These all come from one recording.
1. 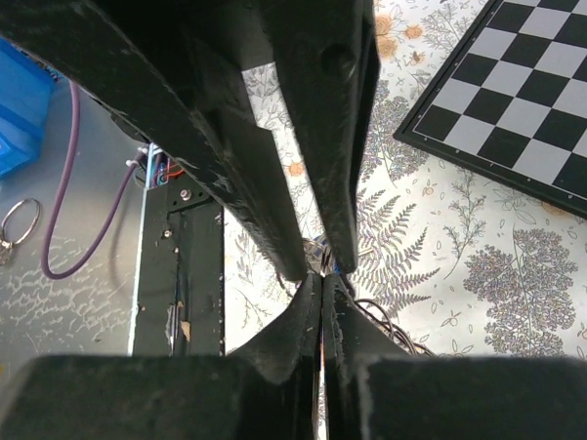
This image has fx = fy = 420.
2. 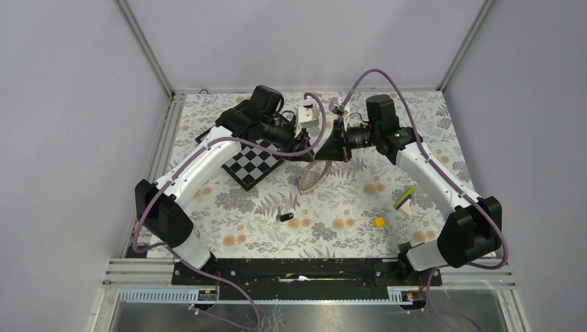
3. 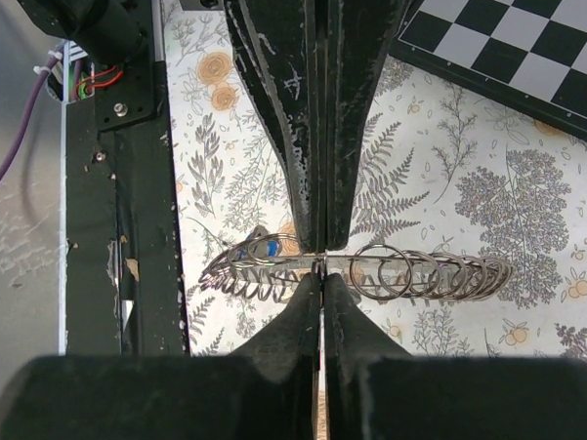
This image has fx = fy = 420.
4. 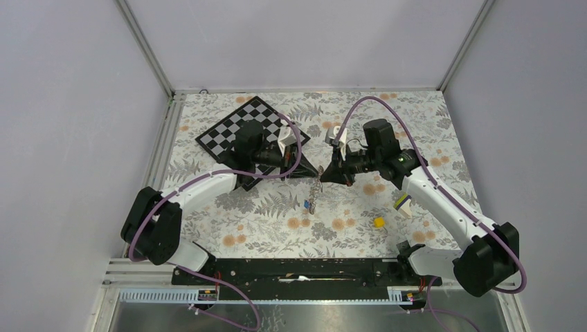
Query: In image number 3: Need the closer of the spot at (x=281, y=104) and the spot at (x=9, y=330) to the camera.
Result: the spot at (x=281, y=104)
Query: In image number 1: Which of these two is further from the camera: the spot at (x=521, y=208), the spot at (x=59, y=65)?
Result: the spot at (x=521, y=208)
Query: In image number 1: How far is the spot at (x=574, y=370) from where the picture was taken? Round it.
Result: 3 cm
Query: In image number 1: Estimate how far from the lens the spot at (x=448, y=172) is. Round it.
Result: 41 cm
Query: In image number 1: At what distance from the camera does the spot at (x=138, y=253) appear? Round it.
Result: 56 cm
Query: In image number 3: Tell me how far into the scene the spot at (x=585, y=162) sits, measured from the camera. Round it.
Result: 33 cm
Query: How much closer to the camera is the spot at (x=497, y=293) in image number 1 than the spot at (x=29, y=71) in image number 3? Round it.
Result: 18 cm
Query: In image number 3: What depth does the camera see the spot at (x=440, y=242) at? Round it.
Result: 34 cm
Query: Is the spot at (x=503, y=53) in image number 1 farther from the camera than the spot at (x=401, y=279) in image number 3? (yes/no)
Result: yes
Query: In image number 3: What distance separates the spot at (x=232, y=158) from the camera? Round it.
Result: 42 cm
